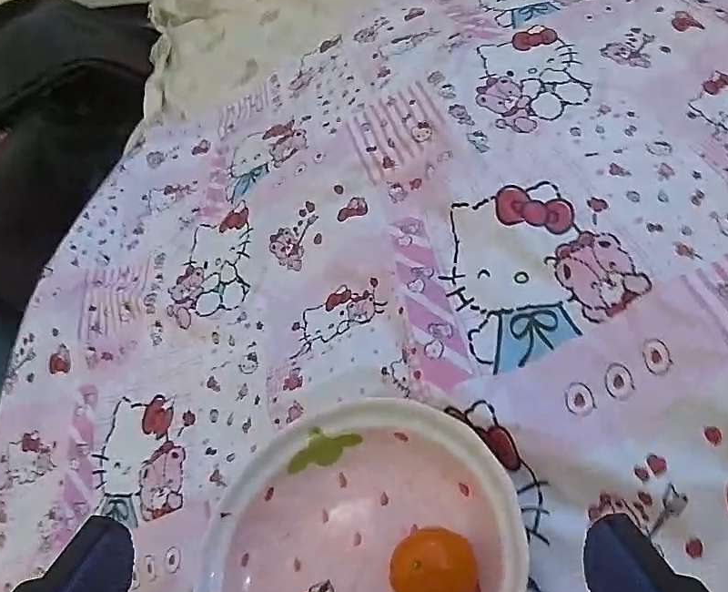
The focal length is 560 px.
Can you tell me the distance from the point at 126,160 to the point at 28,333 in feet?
1.005

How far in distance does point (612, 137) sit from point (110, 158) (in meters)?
0.939

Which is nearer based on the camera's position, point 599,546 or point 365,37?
point 599,546

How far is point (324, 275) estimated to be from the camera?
0.421m

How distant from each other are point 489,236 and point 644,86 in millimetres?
168

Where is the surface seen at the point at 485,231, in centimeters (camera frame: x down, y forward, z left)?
(-4.2, 35.0, -7.7)

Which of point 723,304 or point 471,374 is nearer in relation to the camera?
point 723,304

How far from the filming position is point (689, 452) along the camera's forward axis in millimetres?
211

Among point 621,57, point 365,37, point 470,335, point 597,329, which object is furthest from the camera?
point 365,37

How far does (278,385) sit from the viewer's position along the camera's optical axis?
364 millimetres

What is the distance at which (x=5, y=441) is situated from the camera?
448 millimetres

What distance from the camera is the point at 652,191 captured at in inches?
11.63

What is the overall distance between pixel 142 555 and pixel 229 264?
259 millimetres

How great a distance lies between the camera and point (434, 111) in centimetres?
44.9

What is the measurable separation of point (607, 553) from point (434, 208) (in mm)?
322

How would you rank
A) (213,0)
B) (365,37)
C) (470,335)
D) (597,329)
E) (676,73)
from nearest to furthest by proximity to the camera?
1. (597,329)
2. (470,335)
3. (676,73)
4. (365,37)
5. (213,0)

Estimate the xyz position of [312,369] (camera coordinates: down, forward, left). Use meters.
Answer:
(0.047, 0.360, 0.033)

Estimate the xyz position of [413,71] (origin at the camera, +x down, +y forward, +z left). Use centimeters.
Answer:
(-21.6, 50.8, -4.7)

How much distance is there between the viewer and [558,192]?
0.334 m

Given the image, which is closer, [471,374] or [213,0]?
[471,374]

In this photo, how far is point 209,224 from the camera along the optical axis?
0.551 m

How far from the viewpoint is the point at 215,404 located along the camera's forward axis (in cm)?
39.2

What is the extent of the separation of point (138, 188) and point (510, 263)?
51.3 cm
